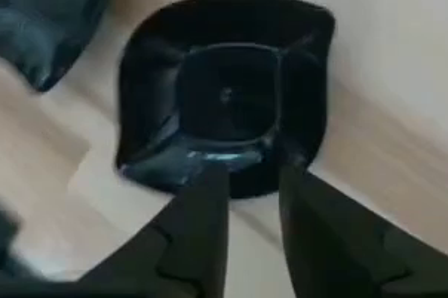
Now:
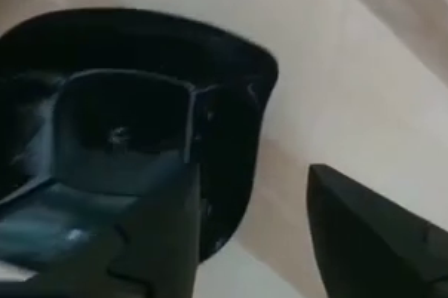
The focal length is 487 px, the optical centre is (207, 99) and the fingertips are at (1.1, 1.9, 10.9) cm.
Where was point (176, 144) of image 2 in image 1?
[269, 97]
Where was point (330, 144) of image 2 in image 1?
[395, 80]
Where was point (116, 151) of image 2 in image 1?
[225, 107]
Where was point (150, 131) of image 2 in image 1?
[249, 89]
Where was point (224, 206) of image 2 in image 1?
[305, 142]
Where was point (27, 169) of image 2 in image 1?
[162, 123]
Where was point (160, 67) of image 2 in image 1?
[251, 37]
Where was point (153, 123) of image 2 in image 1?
[251, 83]
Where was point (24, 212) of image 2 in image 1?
[163, 154]
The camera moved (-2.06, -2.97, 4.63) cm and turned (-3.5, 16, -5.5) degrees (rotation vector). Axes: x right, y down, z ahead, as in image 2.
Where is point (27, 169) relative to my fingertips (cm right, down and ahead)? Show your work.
Same point in image 1: (162, 123)
Lens distortion: small
With the camera's turn undone = (162, 123) rotated by (3.5, -16, 5.5) degrees = (17, 82)
Shift in y = 82 - 169 = -87 px
Pixels from centre = 82 - 99 = -17 px
Depth = (focal length * move down - pixels from centre * move ahead) / shift = (487 * (-2.97) - (-17) * 4.63) / (-87) = (-1446.39 - (-78.71)) / (-87) = -1367.68 / (-87) = 15.7 cm
Right of the camera = (x - centre x) * depth / focal length = (27 - 207) * 15.7 / 487 = -5.8 cm
Down from the camera = (y - centre y) * depth / focal length = (169 - 99) * 15.7 / 487 = 2.3 cm
From the fingertips = (right, down, depth) - fingertips = (-5.8, 2.3, 15.7) - (1.1, 1.9, 10.9) = (-6.9, 0.4, 4.8) cm
Between the fingers? no
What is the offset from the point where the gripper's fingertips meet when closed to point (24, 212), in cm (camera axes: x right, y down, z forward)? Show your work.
Same point in image 1: (163, 154)
Lens distortion: small
With the camera's turn undone = (163, 154) rotated by (3.5, -16, 5.5) degrees = (15, 115)
Shift in y = 115 - 212 = -97 px
Pixels from centre = 115 - 99 = 16 px
Depth = (focal length * move down - pixels from centre * move ahead) / shift = (487 * (-2.97) - 16 * 4.63) / (-97) = (-1446.39 - 74.08) / (-97) = -1520.47 / (-97) = 15.7 cm
Right of the camera = (x - centre x) * depth / focal length = (24 - 207) * 15.7 / 487 = -5.9 cm
Down from the camera = (y - centre y) * depth / focal length = (212 - 99) * 15.7 / 487 = 3.6 cm
From the fingertips = (right, down, depth) - fingertips = (-5.9, 3.6, 15.7) - (1.1, 1.9, 10.9) = (-7.0, 1.7, 4.8) cm
Between the fingers? no
